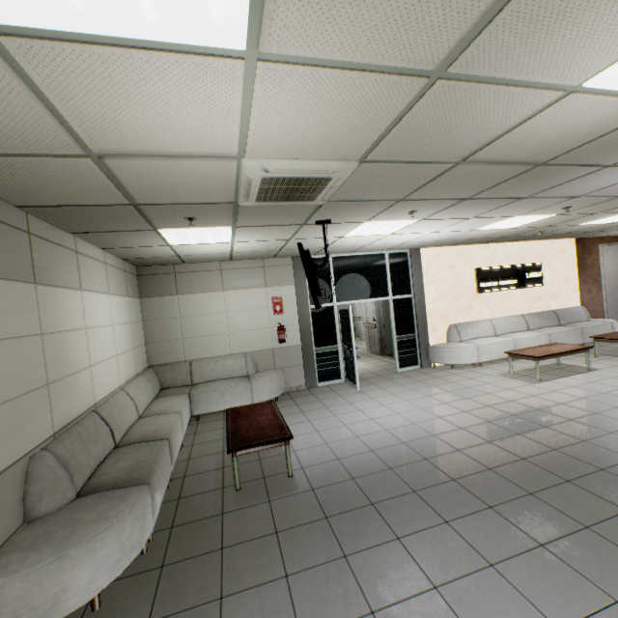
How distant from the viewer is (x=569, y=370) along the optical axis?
696 centimetres

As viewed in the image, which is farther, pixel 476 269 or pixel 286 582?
pixel 476 269

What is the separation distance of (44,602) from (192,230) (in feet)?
12.3

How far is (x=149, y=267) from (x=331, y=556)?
250 inches

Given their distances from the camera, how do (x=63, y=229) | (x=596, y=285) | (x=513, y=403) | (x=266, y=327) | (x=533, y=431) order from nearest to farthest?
(x=63, y=229)
(x=533, y=431)
(x=513, y=403)
(x=266, y=327)
(x=596, y=285)

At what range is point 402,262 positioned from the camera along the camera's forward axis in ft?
27.8

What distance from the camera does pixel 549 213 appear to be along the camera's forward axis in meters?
5.69

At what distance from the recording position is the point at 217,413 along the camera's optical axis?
6.52 metres

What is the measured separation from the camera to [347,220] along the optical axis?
4613 millimetres

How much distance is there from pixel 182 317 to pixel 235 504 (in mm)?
4543

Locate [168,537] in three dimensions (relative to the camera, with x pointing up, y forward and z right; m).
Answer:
(-2.23, 3.02, -1.37)

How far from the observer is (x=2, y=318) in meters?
2.54

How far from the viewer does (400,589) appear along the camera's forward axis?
2.24 meters

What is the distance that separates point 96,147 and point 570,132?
3.57 m

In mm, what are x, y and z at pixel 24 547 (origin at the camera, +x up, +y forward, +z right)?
(-1687, 2182, -2008)

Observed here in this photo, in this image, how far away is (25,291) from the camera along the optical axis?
2869 millimetres

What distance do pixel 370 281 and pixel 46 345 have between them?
674 cm

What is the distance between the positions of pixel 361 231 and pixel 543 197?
8.78 feet

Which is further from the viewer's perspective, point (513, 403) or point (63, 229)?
point (513, 403)

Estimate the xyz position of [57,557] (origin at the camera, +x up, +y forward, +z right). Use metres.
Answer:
(-1.72, 2.14, -1.74)

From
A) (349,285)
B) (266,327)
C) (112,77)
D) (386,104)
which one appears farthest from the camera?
(349,285)

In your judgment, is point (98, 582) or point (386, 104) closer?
point (386, 104)

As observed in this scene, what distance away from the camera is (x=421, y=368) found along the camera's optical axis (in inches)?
335
